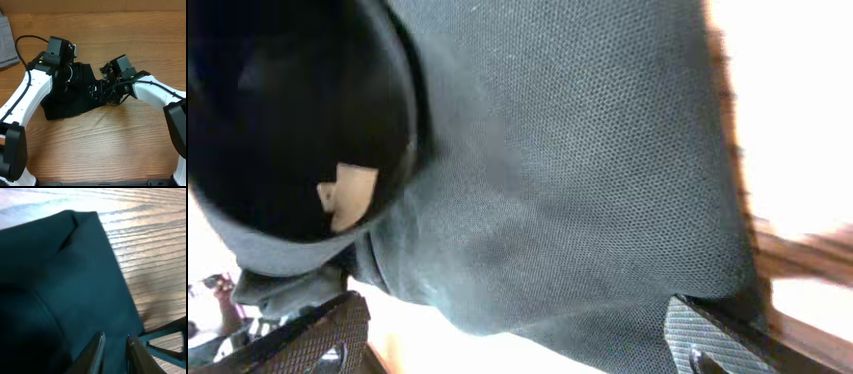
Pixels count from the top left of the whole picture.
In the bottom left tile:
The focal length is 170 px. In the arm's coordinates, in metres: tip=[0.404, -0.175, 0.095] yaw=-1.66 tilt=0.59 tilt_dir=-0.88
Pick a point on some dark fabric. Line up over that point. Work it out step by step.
Dark fabric: pixel (28, 276)
Going straight down, the gripper lands at: (76, 307)
Offset right in the image ≈ -0.046 m
Offset up in the image ≈ 0.034 m
Image right, in the arm's axes = (cos(yaw), sin(yaw)) = (cos(-1.66), sin(-1.66)) = (-0.089, -0.996)
Image up, in the arm's axes = (-sin(yaw), cos(yaw)) = (0.996, -0.089)
Move = offset right × image right + offset up × image up = -0.046 × (-0.089, -0.996) + 0.034 × (0.996, -0.089) = (0.038, 0.043) m
Target = tip + move = (0.404, -0.175) + (0.038, 0.043) = (0.442, -0.132) m
Distance to move = √(0.038² + 0.043²) = 0.057 m
Already lined up (within 0.02 m)? 0.057 ≥ 0.02, so no
